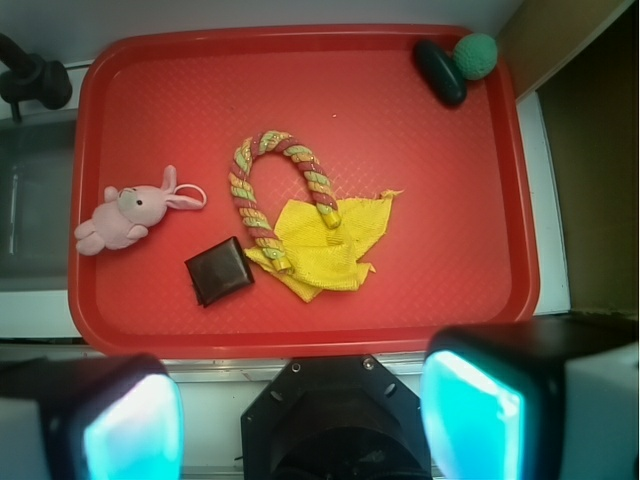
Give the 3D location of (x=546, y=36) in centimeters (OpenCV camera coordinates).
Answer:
(20.2, -17.3, 24.8)

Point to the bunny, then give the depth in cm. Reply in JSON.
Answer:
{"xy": [135, 212], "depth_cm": 27.4}

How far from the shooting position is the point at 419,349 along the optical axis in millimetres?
274

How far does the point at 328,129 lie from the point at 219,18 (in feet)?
0.477

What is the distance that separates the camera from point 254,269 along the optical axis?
290 mm

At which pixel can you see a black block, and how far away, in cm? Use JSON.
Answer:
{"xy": [219, 270], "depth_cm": 27.4}

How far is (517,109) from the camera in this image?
0.316m

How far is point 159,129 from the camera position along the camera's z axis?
0.998ft

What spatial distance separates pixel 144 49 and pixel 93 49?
0.061m

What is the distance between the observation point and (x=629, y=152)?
226 millimetres

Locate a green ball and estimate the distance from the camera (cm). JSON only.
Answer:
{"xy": [476, 54], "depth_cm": 28.3}

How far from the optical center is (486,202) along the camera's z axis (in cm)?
30.3

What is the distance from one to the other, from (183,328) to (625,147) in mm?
391

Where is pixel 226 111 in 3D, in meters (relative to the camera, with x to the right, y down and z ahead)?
(-0.073, -0.125, 0.307)

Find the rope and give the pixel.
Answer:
(242, 189)

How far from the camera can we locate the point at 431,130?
309 mm

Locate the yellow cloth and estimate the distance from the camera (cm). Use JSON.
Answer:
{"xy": [335, 250], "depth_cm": 26.8}

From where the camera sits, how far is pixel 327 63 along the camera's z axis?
313mm

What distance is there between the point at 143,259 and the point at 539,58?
38.8 centimetres
